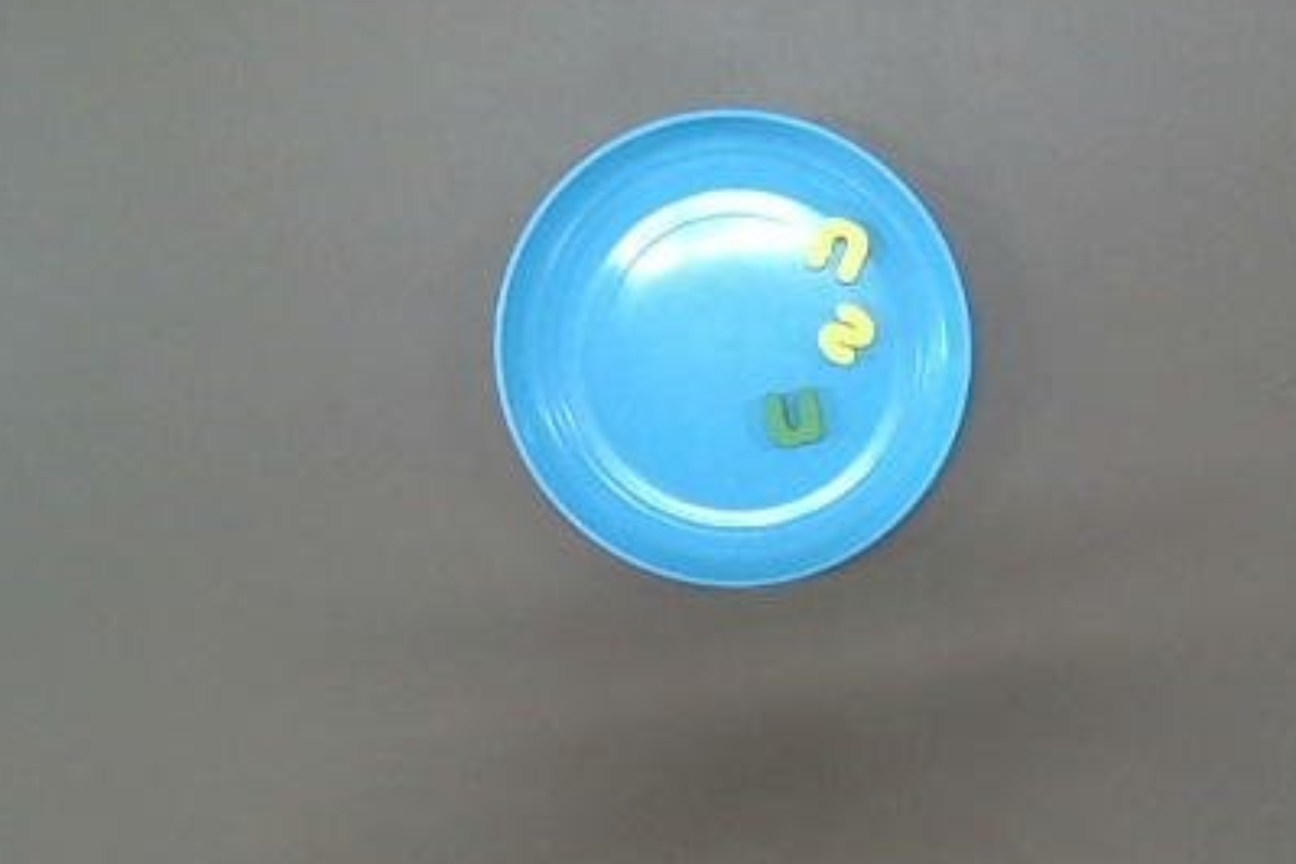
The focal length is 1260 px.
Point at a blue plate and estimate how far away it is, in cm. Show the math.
Position in the image: (657, 352)
Edges: (495, 349), (972, 349)
Apparent size = 972 - 495 = 477 px
Physical size: about 19.9 cm
Distance from the camera = focal length * physical size / apparent size = 1260 * 19.9 / 477 = 52.6 cm
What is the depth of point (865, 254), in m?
0.53
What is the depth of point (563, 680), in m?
0.57
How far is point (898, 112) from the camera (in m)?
0.53
